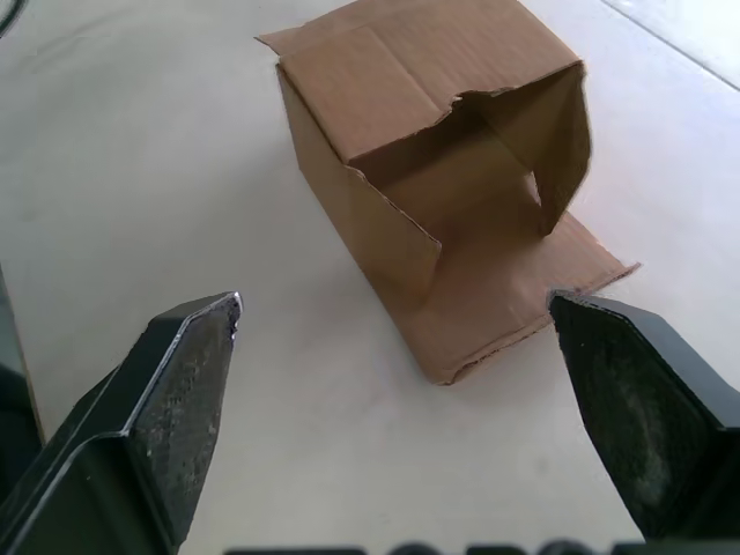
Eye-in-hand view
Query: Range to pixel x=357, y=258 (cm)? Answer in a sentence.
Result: The depth of pixel x=357, y=258 is 21.7cm.
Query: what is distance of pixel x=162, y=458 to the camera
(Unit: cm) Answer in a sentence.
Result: The depth of pixel x=162, y=458 is 6.3cm.
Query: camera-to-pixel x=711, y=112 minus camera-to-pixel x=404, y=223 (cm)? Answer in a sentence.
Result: With pixel x=404, y=223 set to zero depth, pixel x=711, y=112 sits at 9.5cm.
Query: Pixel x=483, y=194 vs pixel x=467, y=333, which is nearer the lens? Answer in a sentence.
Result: Of pixel x=483, y=194 and pixel x=467, y=333, nearest the camera position is pixel x=467, y=333.
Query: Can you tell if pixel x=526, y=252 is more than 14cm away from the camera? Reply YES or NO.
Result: YES
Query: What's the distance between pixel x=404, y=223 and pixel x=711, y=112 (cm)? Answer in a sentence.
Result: Pixel x=711, y=112 lies at a distance from pixel x=404, y=223 of about 22.2cm.
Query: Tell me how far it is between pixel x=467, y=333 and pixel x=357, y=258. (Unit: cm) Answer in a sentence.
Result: Pixel x=467, y=333 and pixel x=357, y=258 are 6.2cm apart.
